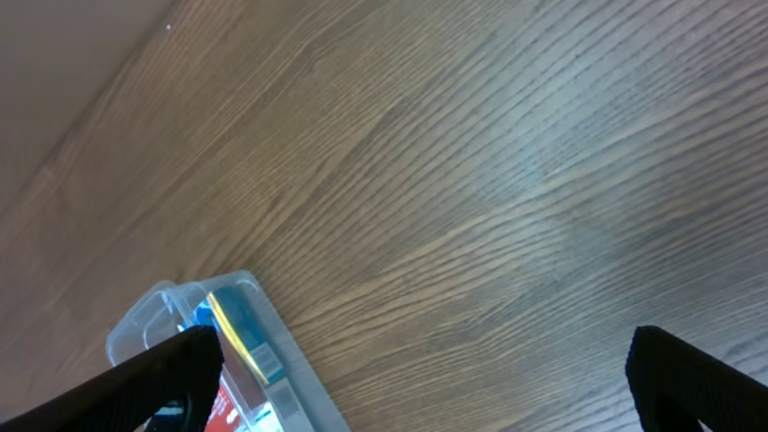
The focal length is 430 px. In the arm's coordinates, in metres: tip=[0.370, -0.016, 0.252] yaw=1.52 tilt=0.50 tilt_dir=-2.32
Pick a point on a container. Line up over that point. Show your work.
Container: at (273, 398)
Where the gripper would land: (549, 200)
Offset right in the picture ~ -0.250 m
Offset up in the picture ~ -0.206 m
Picture right, in the arm's axes = (cos(yaw), sin(yaw)) = (cos(1.52), sin(1.52)) = (0.051, 0.999)
Picture up, in the arm's axes = (-sin(yaw), cos(yaw)) = (-0.999, 0.051)
Move = offset right * picture right + offset up * picture up = -0.250 * (0.051, 0.999) + (-0.206) * (-0.999, 0.051) = (0.193, -0.260) m
New position = tip + move = (0.370, -0.016) + (0.193, -0.260) = (0.563, -0.276) m
Distance to move = sqrt(0.193**2 + (-0.260)**2) = 0.324 m
Lined up before moving (within 0.02 m)? 0.324 >= 0.02, so no
